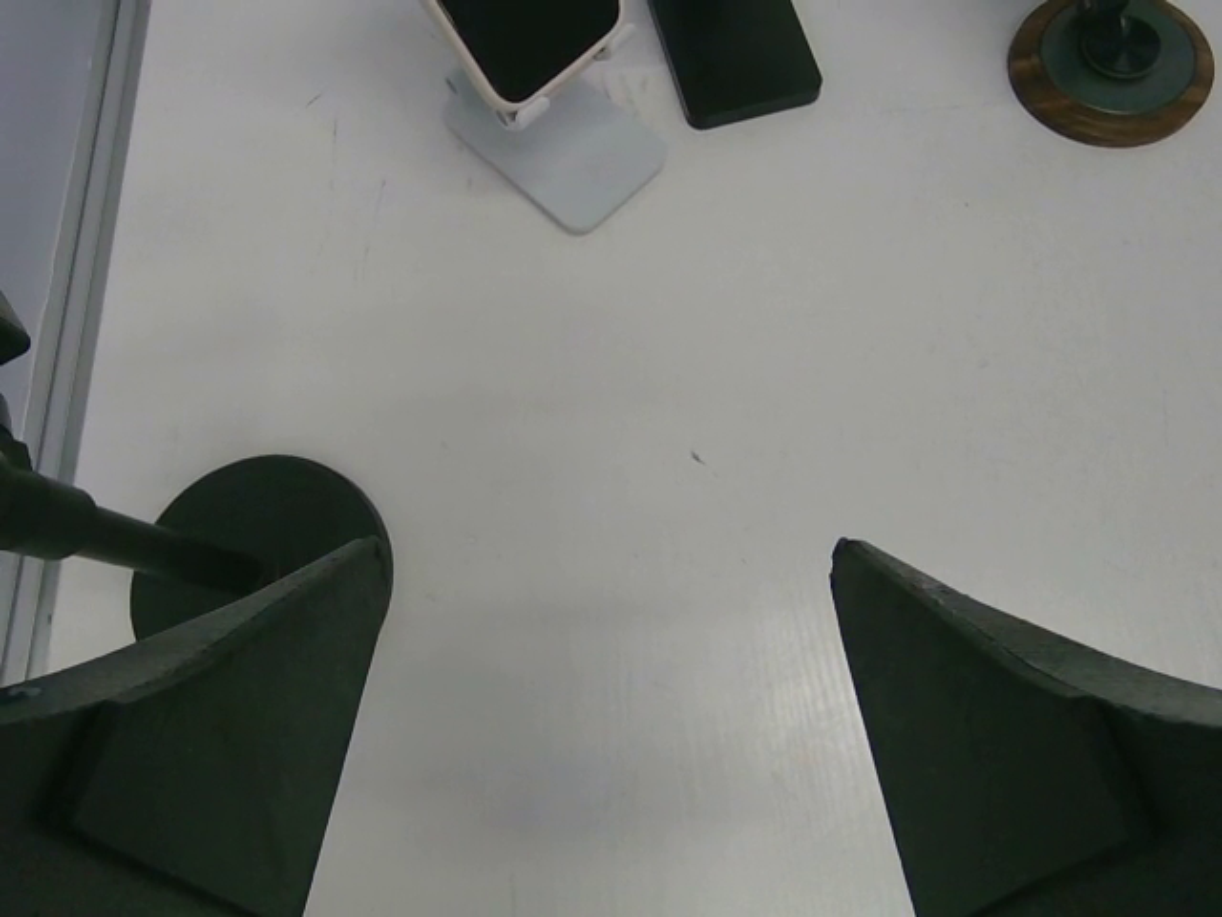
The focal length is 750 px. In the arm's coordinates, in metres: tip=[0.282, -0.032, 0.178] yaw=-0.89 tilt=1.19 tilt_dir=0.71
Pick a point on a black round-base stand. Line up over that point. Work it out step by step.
Black round-base stand: pixel (281, 511)
Where the gripper would land: (644, 635)
Offset right in the image: about -0.156 m
Offset up in the image: about 0.053 m
Image right, in the arm's axes = (cos(yaw), sin(yaw)) = (cos(-0.89), sin(-0.89)) = (0.629, -0.777)
Image up, in the arm's axes = (-sin(yaw), cos(yaw)) = (0.777, 0.629)
Move = offset right * image right + offset up * image up = -0.156 * (0.629, -0.777) + 0.053 * (0.777, 0.629) = (-0.057, 0.155) m
Goal = tip + move = (0.282, -0.032) + (-0.057, 0.155) = (0.225, 0.123) m
Distance to move = sqrt((-0.057)^2 + 0.155^2) = 0.165 m
Lined up already (within 0.02 m)? 0.165 >= 0.02, so no
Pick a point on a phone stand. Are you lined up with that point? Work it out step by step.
Phone stand: pixel (575, 151)
Where the gripper would land: (644, 635)
Offset right in the image: about -0.031 m
Offset up in the image: about 0.236 m
Image right, in the arm's axes = (cos(yaw), sin(yaw)) = (cos(-0.89), sin(-0.89)) = (0.629, -0.777)
Image up, in the arm's axes = (-sin(yaw), cos(yaw)) = (0.777, 0.629)
Move = offset right * image right + offset up * image up = -0.031 * (0.629, -0.777) + 0.236 * (0.777, 0.629) = (0.164, 0.173) m
Goal = tip + move = (0.282, -0.032) + (0.164, 0.173) = (0.446, 0.141) m
Distance to move = sqrt(0.164^2 + 0.173^2) = 0.238 m
Lined up (within 0.02 m)? 0.238 >= 0.02, so no
